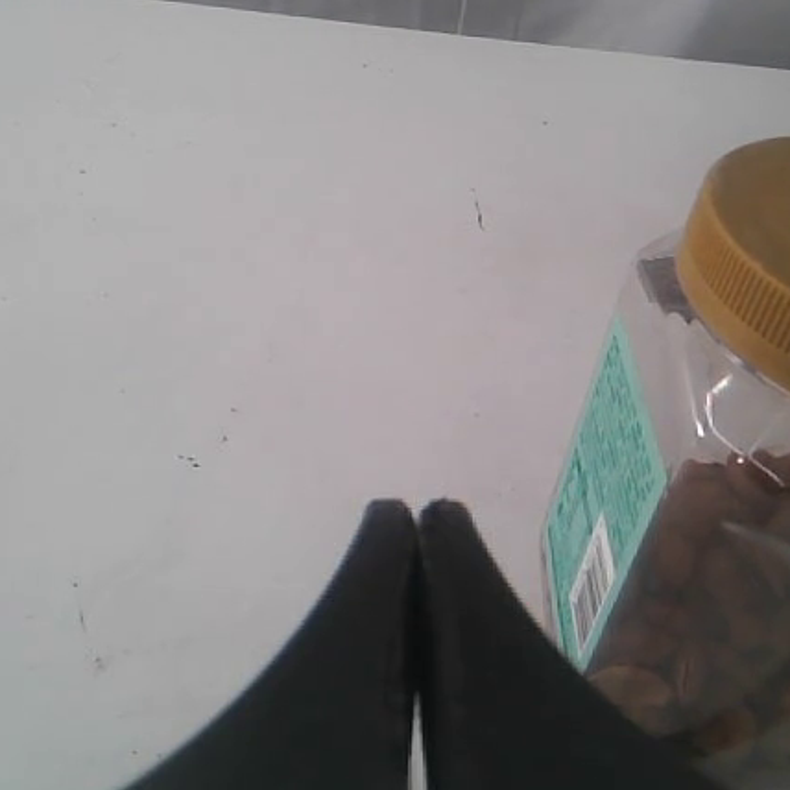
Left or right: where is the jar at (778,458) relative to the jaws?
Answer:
Right.
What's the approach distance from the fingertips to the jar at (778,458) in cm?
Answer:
5.8 centimeters.
